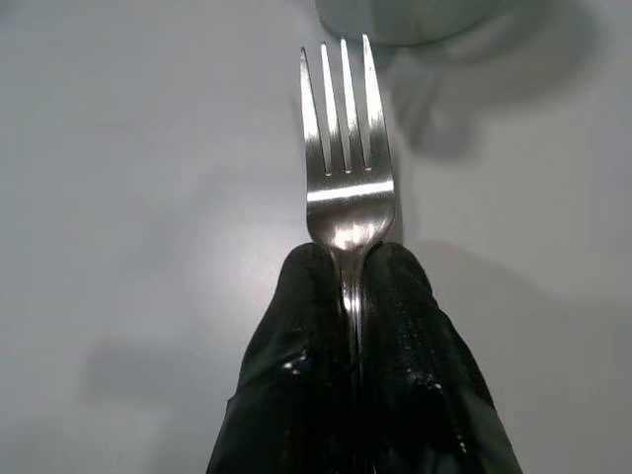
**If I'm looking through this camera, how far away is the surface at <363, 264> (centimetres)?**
Around 9.5 centimetres

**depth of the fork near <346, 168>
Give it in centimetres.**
Around 11.0 centimetres

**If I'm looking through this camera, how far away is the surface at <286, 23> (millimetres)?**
Around 167 millimetres

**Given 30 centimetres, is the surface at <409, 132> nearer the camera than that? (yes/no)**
Yes

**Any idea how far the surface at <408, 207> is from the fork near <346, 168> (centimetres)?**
Around 2.6 centimetres

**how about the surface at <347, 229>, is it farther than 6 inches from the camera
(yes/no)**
No

